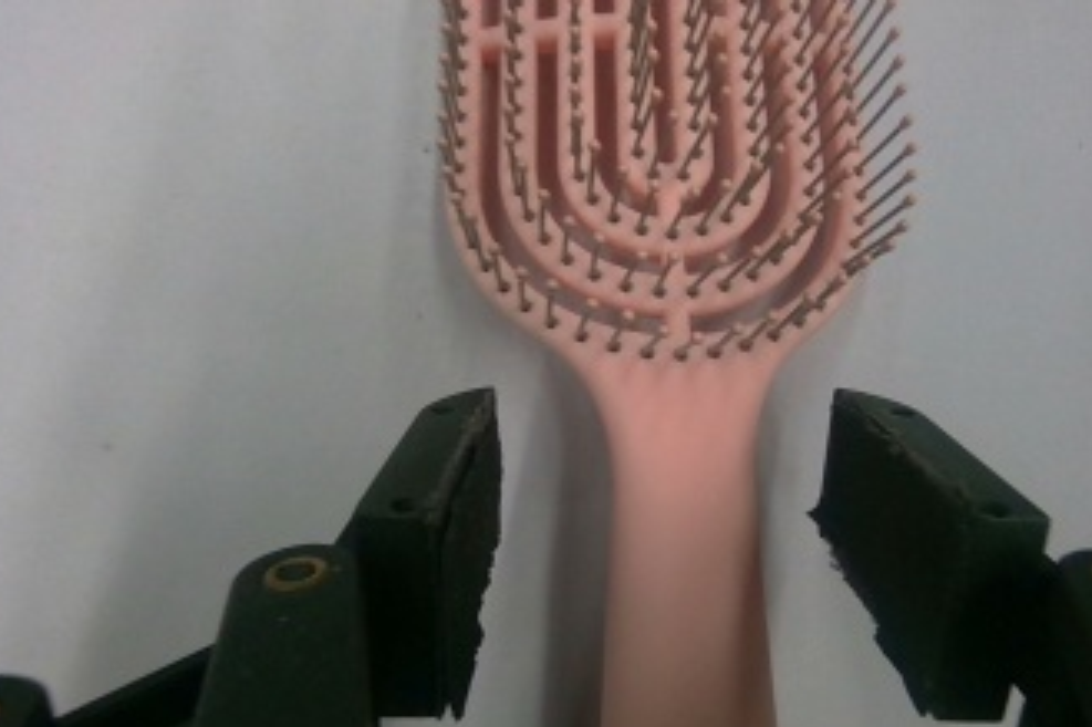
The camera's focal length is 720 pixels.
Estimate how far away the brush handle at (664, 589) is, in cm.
9.4
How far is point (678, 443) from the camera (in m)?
0.098
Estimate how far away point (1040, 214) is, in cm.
12.7
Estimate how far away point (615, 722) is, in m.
0.092
